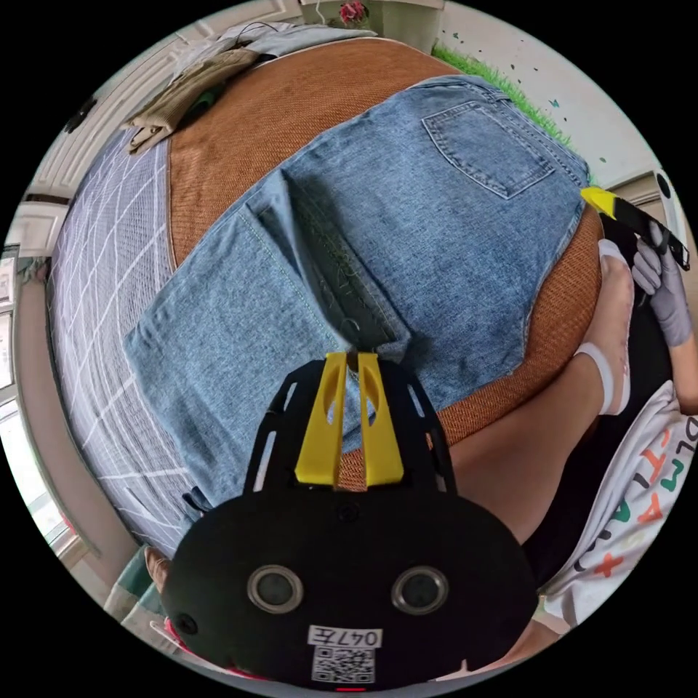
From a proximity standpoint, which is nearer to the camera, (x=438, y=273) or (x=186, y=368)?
(x=438, y=273)

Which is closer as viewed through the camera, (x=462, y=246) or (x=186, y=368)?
(x=462, y=246)

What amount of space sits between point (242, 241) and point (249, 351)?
24.5cm

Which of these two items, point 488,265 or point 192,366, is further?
point 192,366

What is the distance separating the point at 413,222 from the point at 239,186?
1.511 ft

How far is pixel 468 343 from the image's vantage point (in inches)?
14.16

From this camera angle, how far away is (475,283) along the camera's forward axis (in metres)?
0.343

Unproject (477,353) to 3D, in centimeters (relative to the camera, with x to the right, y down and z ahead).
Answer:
(24.3, -0.2, 35.6)

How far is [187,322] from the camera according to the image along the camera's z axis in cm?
41.4

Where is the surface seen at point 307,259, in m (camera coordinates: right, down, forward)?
(-0.089, -0.185, 0.368)

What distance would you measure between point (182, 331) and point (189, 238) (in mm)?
273

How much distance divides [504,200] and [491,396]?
45.2 cm

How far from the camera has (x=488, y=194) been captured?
30.0 centimetres

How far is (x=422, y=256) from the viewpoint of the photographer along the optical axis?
352 mm

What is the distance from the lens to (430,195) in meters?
0.323

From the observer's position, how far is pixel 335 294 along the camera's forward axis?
378 mm

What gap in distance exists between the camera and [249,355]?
0.408 m

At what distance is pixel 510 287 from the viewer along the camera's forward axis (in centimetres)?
32.9

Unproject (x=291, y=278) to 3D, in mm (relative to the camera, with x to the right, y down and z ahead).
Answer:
(-120, -149, 378)

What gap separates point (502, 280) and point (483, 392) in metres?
0.248

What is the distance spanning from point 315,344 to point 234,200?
0.451 m
